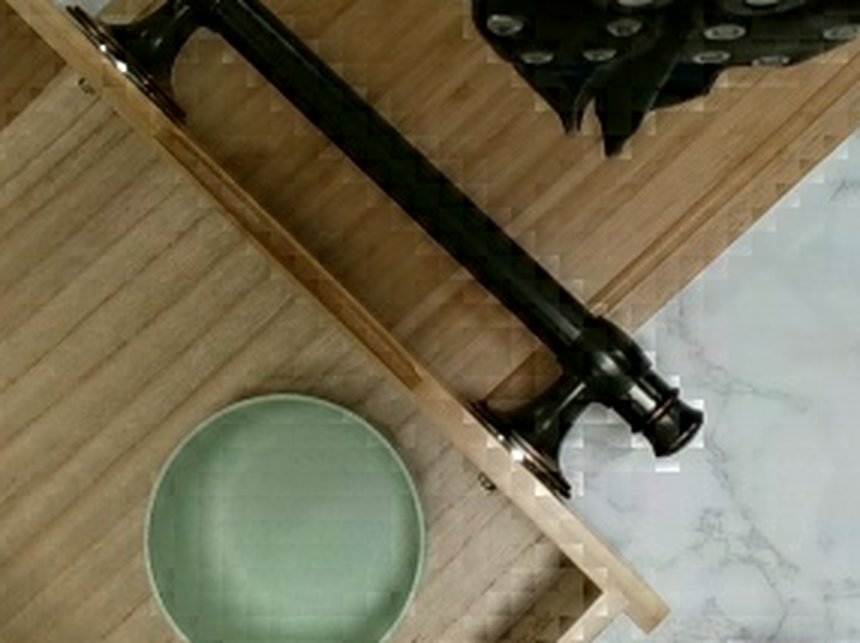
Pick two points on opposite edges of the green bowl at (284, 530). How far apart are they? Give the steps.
Physical span ≈ 11.2 cm
Edge pixels: (148, 528), (422, 528)
Span in the image = 422 − 148 = 274 px
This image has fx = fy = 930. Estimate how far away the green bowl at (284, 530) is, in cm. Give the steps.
Distance = focal length × physical span ÷ span in the image = 930 × 11.2 ÷ 274 = 38.0 cm
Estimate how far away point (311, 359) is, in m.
0.42
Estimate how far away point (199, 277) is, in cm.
43.1
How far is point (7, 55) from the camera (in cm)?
41.0
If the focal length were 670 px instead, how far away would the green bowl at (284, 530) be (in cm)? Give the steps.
Distance = focal length × physical span ÷ span in the image = 670 × 11.2 ÷ 274 = 27.4 cm
